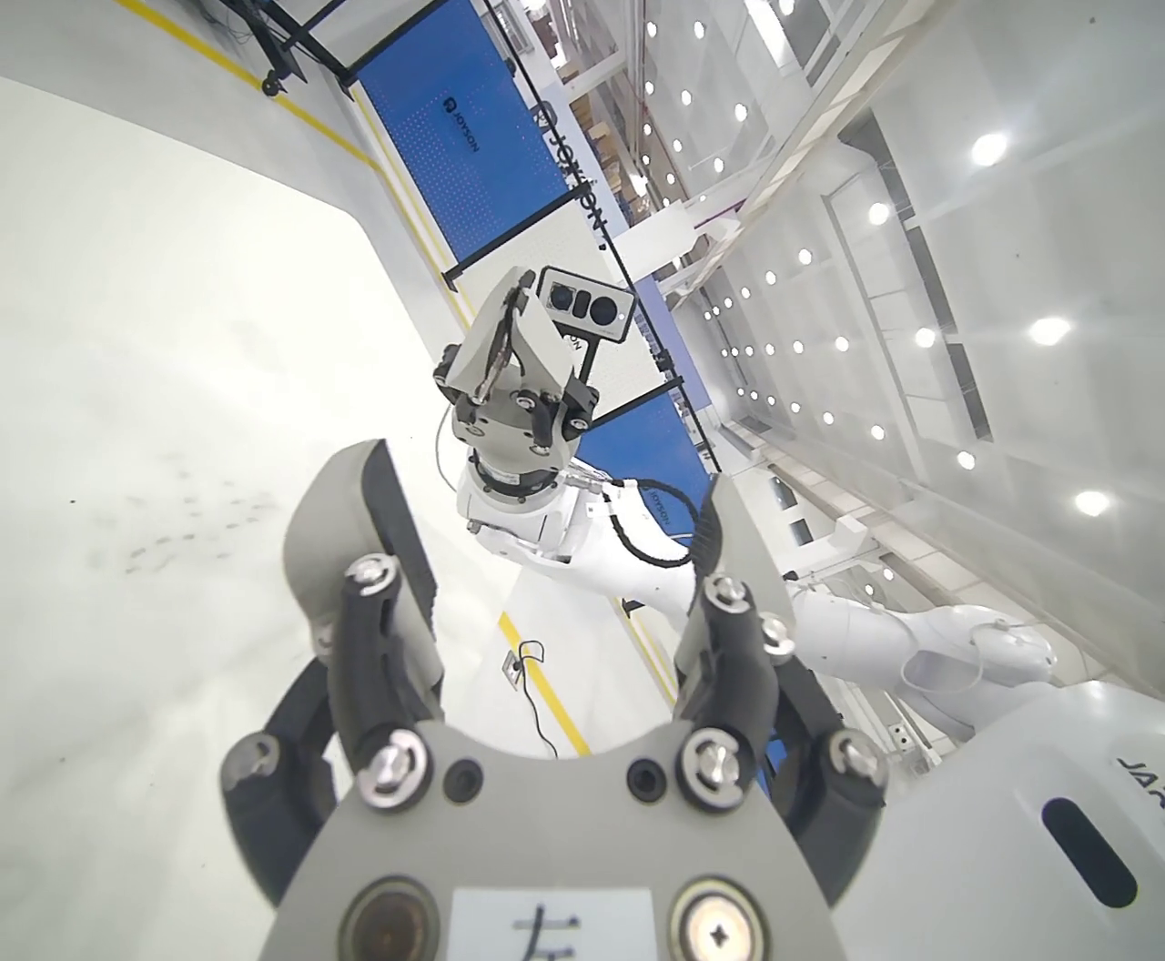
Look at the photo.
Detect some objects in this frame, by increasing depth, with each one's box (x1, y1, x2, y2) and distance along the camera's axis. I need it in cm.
black metal stand: [219, 0, 355, 97], 199.1 cm
blue perforated panel: [358, 0, 566, 260], 264.6 cm
round ceiling light: [971, 132, 1008, 167], 278.3 cm
blue perforated panel: [578, 394, 710, 535], 301.5 cm

